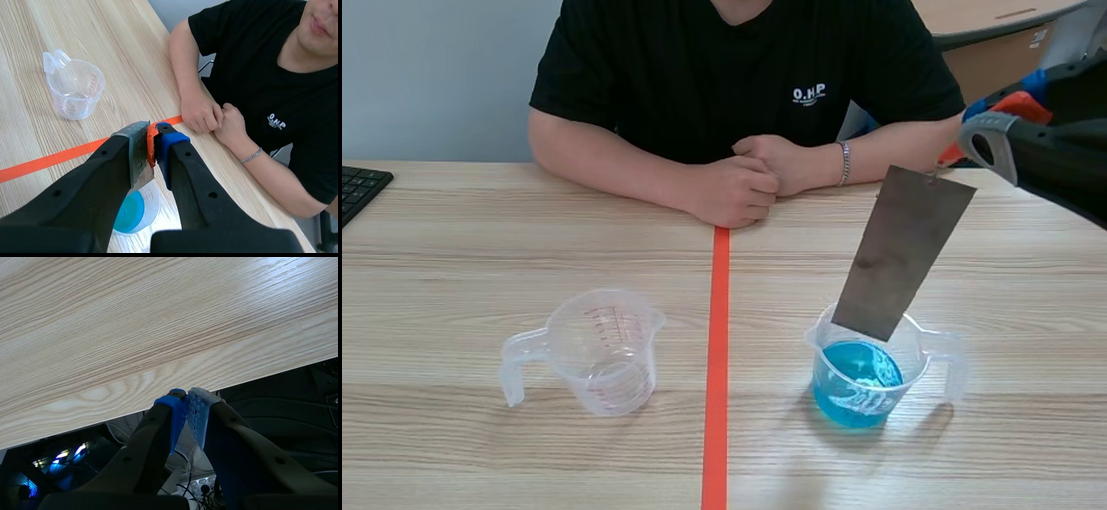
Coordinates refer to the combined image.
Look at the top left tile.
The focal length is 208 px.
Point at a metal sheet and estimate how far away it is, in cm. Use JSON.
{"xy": [138, 153], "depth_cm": 11.3}
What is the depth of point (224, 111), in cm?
54.4
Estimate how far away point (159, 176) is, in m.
0.428
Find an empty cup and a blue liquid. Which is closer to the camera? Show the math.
Empty cup: pixel (75, 87), depth ≈ 42.1 cm
Blue liquid: pixel (130, 211), depth ≈ 35.4 cm
Depths: 35.4 < 42.1
Closer to the camera: blue liquid
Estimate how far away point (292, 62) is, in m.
0.492
